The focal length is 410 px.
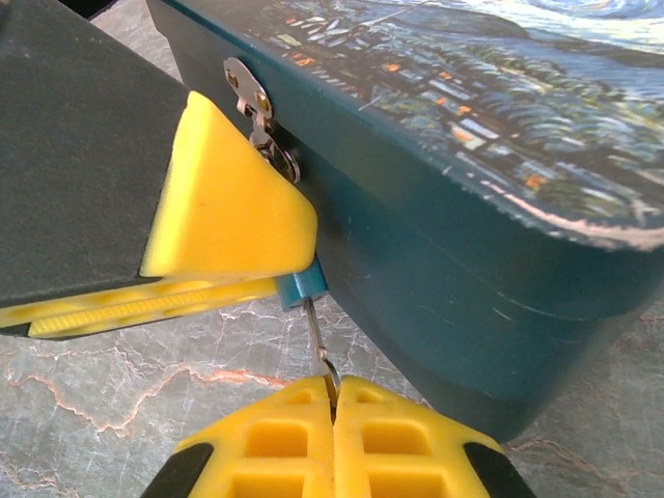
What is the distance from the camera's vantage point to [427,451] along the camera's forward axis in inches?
2.58

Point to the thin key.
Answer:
[314,334]

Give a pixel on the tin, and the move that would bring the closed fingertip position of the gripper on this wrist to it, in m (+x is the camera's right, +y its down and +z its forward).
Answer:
(467, 239), offset (0.021, -0.036, -0.028)

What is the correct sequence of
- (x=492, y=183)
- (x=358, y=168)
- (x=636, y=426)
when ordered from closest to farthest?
1. (x=492, y=183)
2. (x=358, y=168)
3. (x=636, y=426)

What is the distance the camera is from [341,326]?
0.592 ft

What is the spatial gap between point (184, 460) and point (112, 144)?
5.2 centimetres

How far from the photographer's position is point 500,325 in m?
0.074

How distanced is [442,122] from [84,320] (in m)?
0.086

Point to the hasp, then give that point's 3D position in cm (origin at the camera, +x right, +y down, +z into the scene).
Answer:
(249, 88), at (-2.2, -3.9, 10.1)

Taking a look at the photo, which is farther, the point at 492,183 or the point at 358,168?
the point at 358,168

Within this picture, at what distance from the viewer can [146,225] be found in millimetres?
67

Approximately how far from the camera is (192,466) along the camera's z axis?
0.059 meters

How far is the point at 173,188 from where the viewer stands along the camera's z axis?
7.0 cm

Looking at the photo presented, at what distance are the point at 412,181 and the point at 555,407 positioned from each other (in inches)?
4.41

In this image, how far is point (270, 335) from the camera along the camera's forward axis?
193 mm

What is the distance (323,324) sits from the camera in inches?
7.26

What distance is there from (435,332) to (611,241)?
5.4 cm

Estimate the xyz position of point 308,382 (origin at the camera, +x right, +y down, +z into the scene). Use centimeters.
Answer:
(-0.6, 2.9, 8.6)

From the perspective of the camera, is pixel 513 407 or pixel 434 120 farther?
pixel 513 407

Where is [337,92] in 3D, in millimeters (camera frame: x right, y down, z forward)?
(0, -29, 76)
